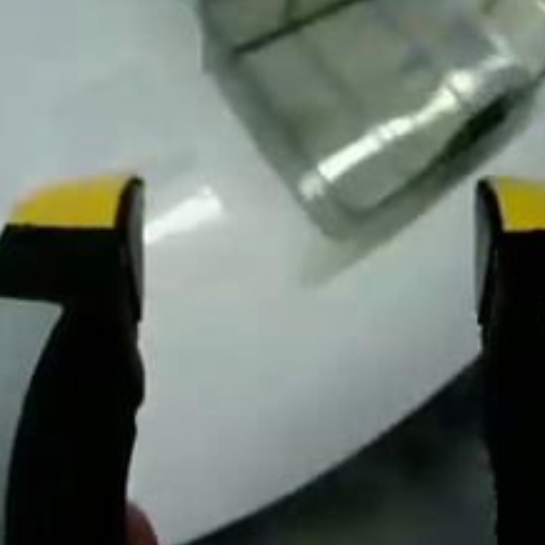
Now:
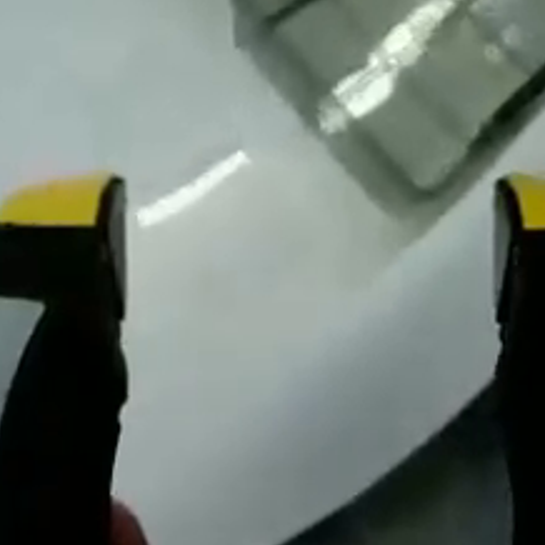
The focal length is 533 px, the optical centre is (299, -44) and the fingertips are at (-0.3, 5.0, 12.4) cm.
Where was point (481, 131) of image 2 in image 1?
[427, 167]
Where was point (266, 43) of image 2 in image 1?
[231, 71]
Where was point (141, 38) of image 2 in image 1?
[118, 57]
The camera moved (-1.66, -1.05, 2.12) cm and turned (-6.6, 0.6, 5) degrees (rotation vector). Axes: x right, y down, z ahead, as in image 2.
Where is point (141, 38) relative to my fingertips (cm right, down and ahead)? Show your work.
Same point in image 1: (118, 57)
Lens distortion: too large to triangulate
Depth by eye ~ 23.9 cm
Right of the camera ~ -7.4 cm
Down from the camera ~ 3.8 cm
From the fingertips = (right, down, depth) - fingertips = (-7.4, 3.8, 23.9) - (-0.3, 5.0, 12.4) = (-7.1, -1.2, 11.5) cm
Would closing now pinch that exact spot? no
